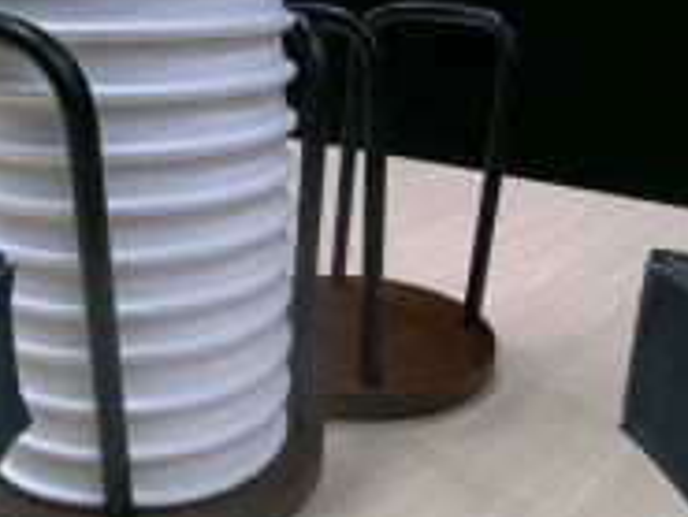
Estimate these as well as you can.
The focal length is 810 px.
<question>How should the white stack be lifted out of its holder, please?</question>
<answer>Grip it gently and lift it straight up so that it clears the rods without tipping.</answer>
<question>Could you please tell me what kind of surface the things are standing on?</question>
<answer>They are standing on a pale surface with a wood grain.</answer>
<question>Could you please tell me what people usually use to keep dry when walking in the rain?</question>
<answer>An umbrella or a raincoat</answer>
<question>Depth of the spot at pixel <596, 42> from the viewer, in centimetres? Round it.</question>
<answer>Somewhere near 123 centimeters.</answer>
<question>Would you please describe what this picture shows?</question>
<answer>A tall stack of white, round-rimmed items stands in a holder with a brown base and black rods, beside an empty holder section, with dark gripper fingers at the edges of the view.</answer>
<question>Determine whether the point near <198, 515> is positioned at a distance of less than 8 centimeters from the camera. Reply YES or NO.</question>
<answer>NO</answer>
